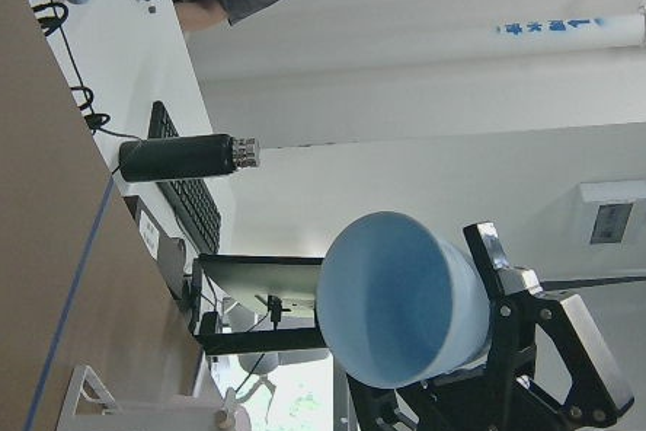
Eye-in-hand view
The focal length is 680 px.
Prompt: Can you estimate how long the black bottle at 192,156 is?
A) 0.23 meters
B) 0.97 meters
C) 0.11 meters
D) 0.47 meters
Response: A

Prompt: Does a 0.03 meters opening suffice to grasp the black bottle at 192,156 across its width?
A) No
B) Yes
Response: A

